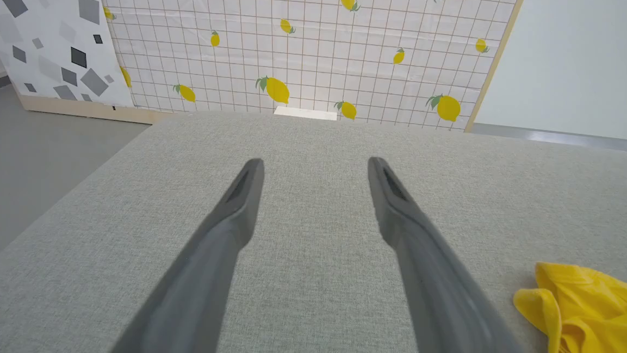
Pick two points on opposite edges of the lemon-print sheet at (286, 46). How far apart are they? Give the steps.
Actual size ≈ 121.4 cm
Endpoints: (115, 46), (497, 46)
Apparent size = 497 − 115 = 382 px
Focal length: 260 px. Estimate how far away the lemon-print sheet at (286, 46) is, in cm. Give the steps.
Distance = focal length × actual size ÷ apparent size = 260 × 121.4 ÷ 382 = 82.6 cm
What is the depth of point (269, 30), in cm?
79.9
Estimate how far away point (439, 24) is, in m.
0.750
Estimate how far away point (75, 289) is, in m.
0.184
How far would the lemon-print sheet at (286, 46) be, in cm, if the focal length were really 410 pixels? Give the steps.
Distance = focal length × actual size ÷ apparent size = 410 × 121.4 ÷ 382 = 130.3 cm
